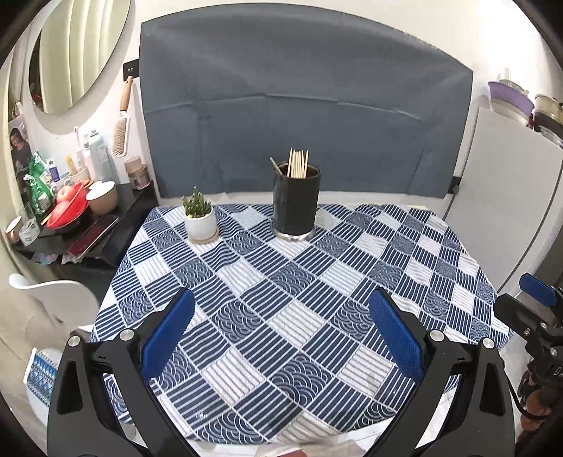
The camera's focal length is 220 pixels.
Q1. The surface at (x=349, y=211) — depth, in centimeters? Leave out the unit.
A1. 65

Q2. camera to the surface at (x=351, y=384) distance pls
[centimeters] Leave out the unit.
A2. 26

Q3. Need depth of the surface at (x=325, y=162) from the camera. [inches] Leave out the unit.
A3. 26

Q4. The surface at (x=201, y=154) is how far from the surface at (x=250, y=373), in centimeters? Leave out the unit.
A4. 59

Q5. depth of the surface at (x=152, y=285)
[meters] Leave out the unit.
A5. 0.39

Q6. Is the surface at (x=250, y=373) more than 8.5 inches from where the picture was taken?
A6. yes

